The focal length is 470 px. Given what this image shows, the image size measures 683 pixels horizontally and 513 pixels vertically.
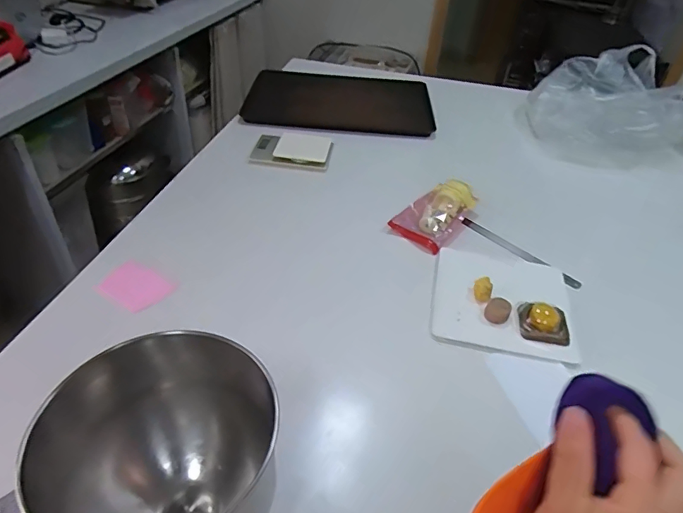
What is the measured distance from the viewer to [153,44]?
1947 mm

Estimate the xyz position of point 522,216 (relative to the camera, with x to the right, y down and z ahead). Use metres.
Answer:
(0.566, -0.125, 1.467)

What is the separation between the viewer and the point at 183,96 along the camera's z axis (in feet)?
7.379

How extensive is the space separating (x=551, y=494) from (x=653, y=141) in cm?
158.4

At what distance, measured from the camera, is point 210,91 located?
244.3 cm

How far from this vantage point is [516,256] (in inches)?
38.72

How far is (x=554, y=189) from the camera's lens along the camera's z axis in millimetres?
1404

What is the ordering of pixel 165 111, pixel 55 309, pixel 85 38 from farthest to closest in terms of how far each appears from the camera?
pixel 165 111, pixel 85 38, pixel 55 309

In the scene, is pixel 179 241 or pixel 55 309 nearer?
pixel 55 309

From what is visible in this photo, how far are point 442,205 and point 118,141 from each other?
1.490 m

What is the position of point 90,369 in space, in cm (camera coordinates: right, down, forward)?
(-26.5, 11.9, 49.5)

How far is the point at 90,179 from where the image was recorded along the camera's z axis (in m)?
1.856

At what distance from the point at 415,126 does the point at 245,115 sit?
539mm

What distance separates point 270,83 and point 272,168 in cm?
38.6

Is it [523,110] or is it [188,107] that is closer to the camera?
[523,110]

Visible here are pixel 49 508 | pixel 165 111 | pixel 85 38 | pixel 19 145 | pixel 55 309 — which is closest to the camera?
pixel 49 508

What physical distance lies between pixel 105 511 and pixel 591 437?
1.670ft

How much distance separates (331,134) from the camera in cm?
133.6

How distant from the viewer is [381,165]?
1.344 m

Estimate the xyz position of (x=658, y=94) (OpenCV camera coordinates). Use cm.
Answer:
(101.4, -51.8, 150.1)

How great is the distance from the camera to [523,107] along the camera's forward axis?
1.638m

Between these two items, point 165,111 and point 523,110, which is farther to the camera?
point 165,111

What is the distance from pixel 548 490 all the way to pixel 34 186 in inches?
67.78
